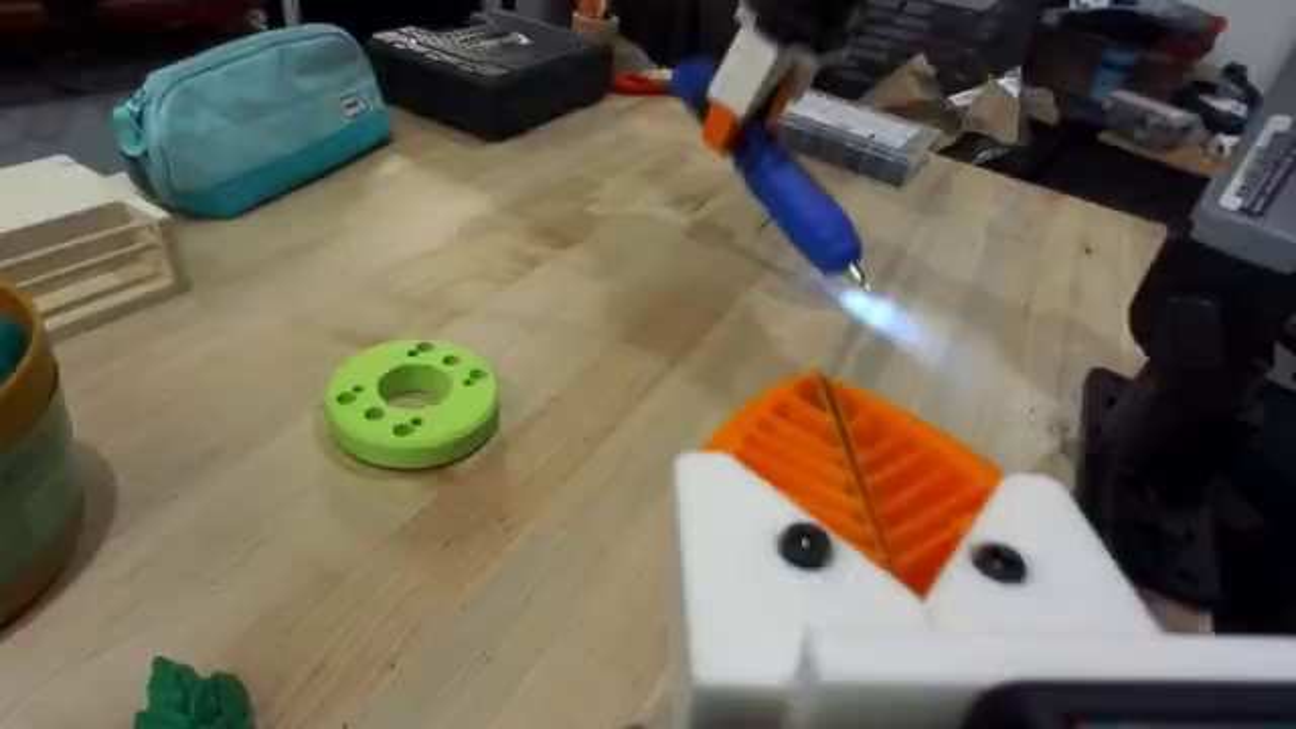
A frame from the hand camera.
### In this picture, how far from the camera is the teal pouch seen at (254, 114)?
0.540 meters

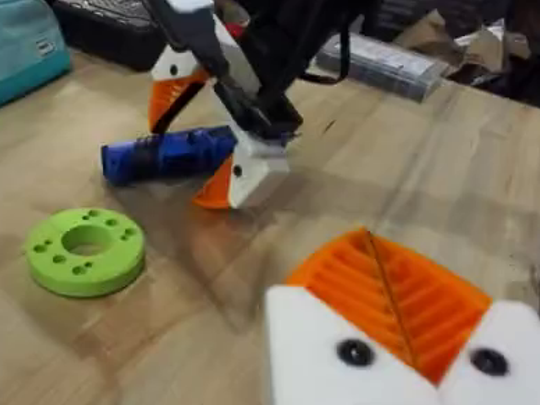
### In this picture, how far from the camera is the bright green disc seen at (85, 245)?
0.409 meters

